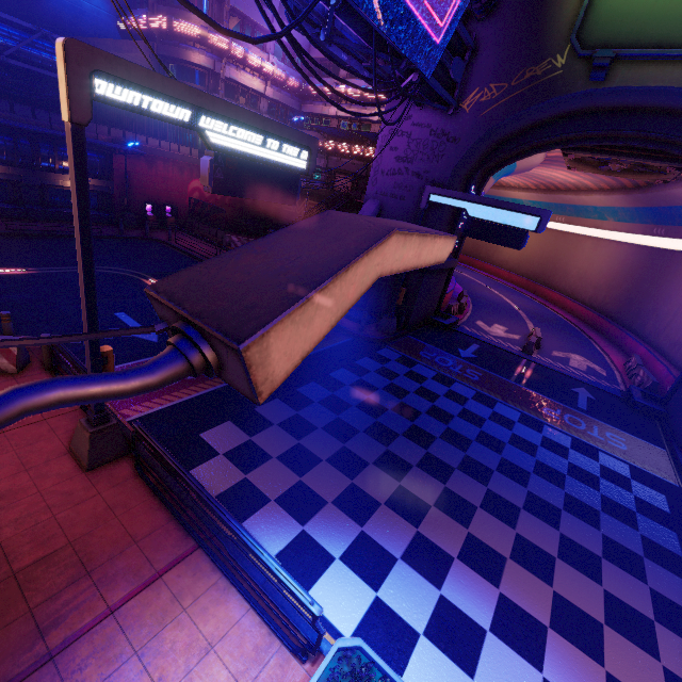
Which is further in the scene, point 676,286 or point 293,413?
point 676,286

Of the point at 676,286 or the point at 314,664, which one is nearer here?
the point at 314,664

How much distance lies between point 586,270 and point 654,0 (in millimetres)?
28210

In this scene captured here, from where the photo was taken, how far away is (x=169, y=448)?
8.18 metres

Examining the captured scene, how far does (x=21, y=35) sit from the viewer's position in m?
19.0

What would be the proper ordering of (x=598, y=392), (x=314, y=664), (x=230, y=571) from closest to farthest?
(x=314, y=664), (x=230, y=571), (x=598, y=392)

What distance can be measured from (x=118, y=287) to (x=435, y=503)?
647 inches

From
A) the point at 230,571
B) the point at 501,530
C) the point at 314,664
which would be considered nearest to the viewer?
the point at 314,664

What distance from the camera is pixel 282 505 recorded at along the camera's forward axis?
24.4ft

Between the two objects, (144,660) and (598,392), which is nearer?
(144,660)

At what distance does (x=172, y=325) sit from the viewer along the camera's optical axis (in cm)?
87

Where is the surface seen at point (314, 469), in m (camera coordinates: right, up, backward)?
(-0.66, -3.23, -8.58)

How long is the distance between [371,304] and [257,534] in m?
15.4

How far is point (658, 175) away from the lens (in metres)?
19.6

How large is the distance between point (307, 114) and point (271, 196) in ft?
115

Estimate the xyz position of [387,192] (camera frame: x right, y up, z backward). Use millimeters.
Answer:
(2562, 8215, -18844)

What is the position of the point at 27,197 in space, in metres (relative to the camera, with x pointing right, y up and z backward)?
(-20.71, 9.46, -22.50)

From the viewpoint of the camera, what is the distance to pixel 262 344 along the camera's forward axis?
31.1 inches

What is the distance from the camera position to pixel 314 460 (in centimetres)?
884

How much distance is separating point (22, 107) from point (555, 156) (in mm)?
34419

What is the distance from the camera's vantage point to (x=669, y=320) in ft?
74.0

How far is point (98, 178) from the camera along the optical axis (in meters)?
25.2

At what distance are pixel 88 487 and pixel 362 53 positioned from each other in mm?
15698
